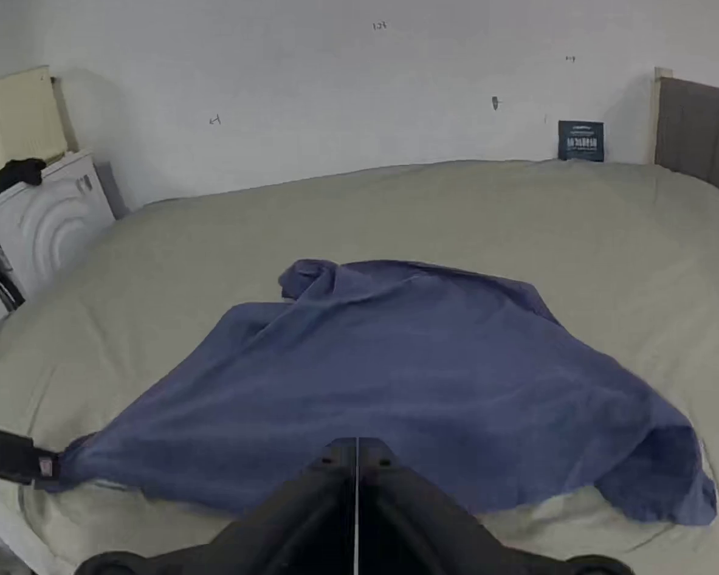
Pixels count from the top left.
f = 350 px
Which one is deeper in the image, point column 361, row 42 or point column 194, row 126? point column 194, row 126
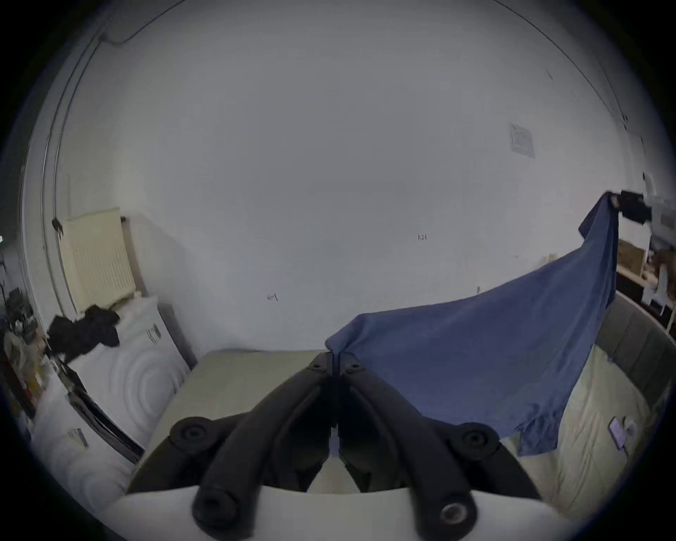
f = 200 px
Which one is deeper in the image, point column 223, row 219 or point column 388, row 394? point column 223, row 219
